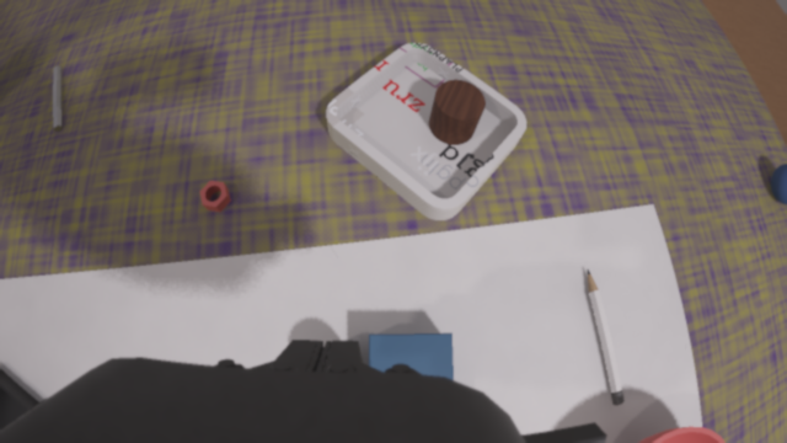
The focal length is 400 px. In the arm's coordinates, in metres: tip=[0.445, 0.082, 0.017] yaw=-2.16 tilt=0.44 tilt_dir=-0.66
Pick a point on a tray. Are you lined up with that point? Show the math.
Tray: at (408, 137)
Where the gripper would land: (339, 360)
Error right in the picture: about 0.040 m
Error up in the picture: about 0.135 m
Picture right, in the arm's axes = (cos(yaw), sin(yaw)) = (cos(-2.16), sin(-2.16)) = (-0.556, -0.831)
Picture up, in the arm's axes = (-sin(yaw), cos(yaw)) = (0.831, -0.556)
Move = error right * picture right + error up * picture up = 0.040 * (-0.556, -0.831) + 0.135 * (0.831, -0.556) = (0.090, -0.108) m
Goal = tip + move = (0.445, 0.082) + (0.090, -0.108) = (0.535, -0.026) m
Length of the move = sqrt(0.090^2 + (-0.108)^2) = 0.141 m
Lined up (within 0.02 m)? 0.141 >= 0.02, so no
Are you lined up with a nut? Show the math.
Nut: at (212, 190)
Where the gripper would land: (339, 360)
Error right in the picture: about -0.082 m
Error up in the picture: about 0.098 m
Picture right, in the arm's axes = (cos(yaw), sin(yaw)) = (cos(-2.16), sin(-2.16)) = (-0.556, -0.831)
Picture up, in the arm's axes = (-sin(yaw), cos(yaw)) = (0.831, -0.556)
Move = error right * picture right + error up * picture up = -0.082 * (-0.556, -0.831) + 0.098 * (0.831, -0.556) = (0.127, 0.014) m
Goal = tip + move = (0.445, 0.082) + (0.127, 0.014) = (0.572, 0.096) m
Length of the move = sqrt(0.127^2 + 0.014^2) = 0.128 m
Lined up (within 0.02 m)? 0.128 >= 0.02, so no
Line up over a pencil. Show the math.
Pencil: at (605, 342)
Where the gripper would land: (339, 360)
Error right in the picture: about 0.151 m
Error up in the picture: about 0.000 m
Picture right, in the arm's axes = (cos(yaw), sin(yaw)) = (cos(-2.16), sin(-2.16)) = (-0.556, -0.831)
Picture up, in the arm's axes = (-sin(yaw), cos(yaw)) = (0.831, -0.556)
Move = error right * picture right + error up * picture up = 0.151 * (-0.556, -0.831) + 0.000 * (0.831, -0.556) = (-0.084, -0.125) m
Goal = tip + move = (0.445, 0.082) + (-0.084, -0.125) = (0.361, -0.043) m
Length of the move = sqrt((-0.084)^2 + (-0.125)^2) = 0.151 m
Lined up before the move (within 0.02 m)? 0.151 >= 0.02, so no
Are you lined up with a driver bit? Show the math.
Driver bit: at (57, 99)
Where the gripper would land: (339, 360)
Error right in the picture: about -0.253 m
Error up in the picture: about 0.187 m
Picture right, in the arm's axes = (cos(yaw), sin(yaw)) = (cos(-2.16), sin(-2.16)) = (-0.556, -0.831)
Picture up, in the arm's axes = (-sin(yaw), cos(yaw)) = (0.831, -0.556)
Move = error right * picture right + error up * picture up = -0.253 * (-0.556, -0.831) + 0.187 * (0.831, -0.556) = (0.296, 0.106) m
Goal = tip + move = (0.445, 0.082) + (0.296, 0.106) = (0.741, 0.188) m
Length of the move = sqrt(0.296^2 + 0.106^2) = 0.314 m
Lined up (within 0.02 m)? 0.314 >= 0.02, so no
